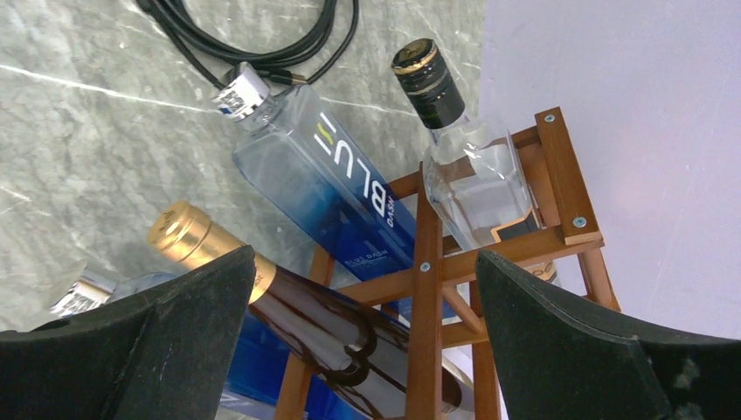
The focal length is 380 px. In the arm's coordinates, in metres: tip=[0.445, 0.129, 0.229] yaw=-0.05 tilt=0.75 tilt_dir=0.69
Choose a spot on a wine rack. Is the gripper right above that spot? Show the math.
Wine rack: at (570, 236)
Going straight down, the gripper lands at: (254, 171)
Error right in the picture ≈ 0.146 m
Error up in the picture ≈ -0.031 m
Picture right, in the arm's axes = (cos(yaw), sin(yaw)) = (cos(-0.05), sin(-0.05)) = (0.999, -0.050)
Picture up, in the arm's axes = (-sin(yaw), cos(yaw)) = (0.050, 0.999)
Move = error right × picture right + error up × picture up = 0.146 × (0.999, -0.050) + (-0.031) × (0.050, 0.999) = (0.144, -0.038) m
Target = tip + move = (0.445, 0.129) + (0.144, -0.038) = (0.589, 0.091) m
Distance to move = √(0.144² + (-0.038)²) = 0.149 m
Lined up (within 0.02 m)? 0.149 ≥ 0.02, so no
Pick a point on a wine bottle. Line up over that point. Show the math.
Wine bottle: at (348, 341)
Going straight down, the gripper lands at: (254, 171)
Error right in the picture ≈ 0.027 m
Error up in the picture ≈ -0.105 m
Picture right, in the arm's axes = (cos(yaw), sin(yaw)) = (cos(-0.05), sin(-0.05)) = (0.999, -0.050)
Picture up, in the arm's axes = (-sin(yaw), cos(yaw)) = (0.050, 0.999)
Move = error right × picture right + error up × picture up = 0.027 × (0.999, -0.050) + (-0.105) × (0.050, 0.999) = (0.022, -0.106) m
Target = tip + move = (0.445, 0.129) + (0.022, -0.106) = (0.467, 0.023) m
Distance to move = √(0.022² + (-0.106)²) = 0.108 m
Lined up before the move (within 0.02 m)? 0.108 ≥ 0.02, so no
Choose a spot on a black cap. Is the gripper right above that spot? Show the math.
Black cap: at (418, 65)
Going straight down, the gripper lands at: (254, 171)
Error right in the picture ≈ 0.076 m
Error up in the picture ≈ 0.067 m
Picture right, in the arm's axes = (cos(yaw), sin(yaw)) = (cos(-0.05), sin(-0.05)) = (0.999, -0.050)
Picture up, in the arm's axes = (-sin(yaw), cos(yaw)) = (0.050, 0.999)
Move = error right × picture right + error up × picture up = 0.076 × (0.999, -0.050) + 0.067 × (0.050, 0.999) = (0.079, 0.063) m
Target = tip + move = (0.445, 0.129) + (0.079, 0.063) = (0.524, 0.192) m
Distance to move = √(0.079² + 0.063²) = 0.101 m
Lined up (within 0.02 m)? 0.101 ≥ 0.02, so no
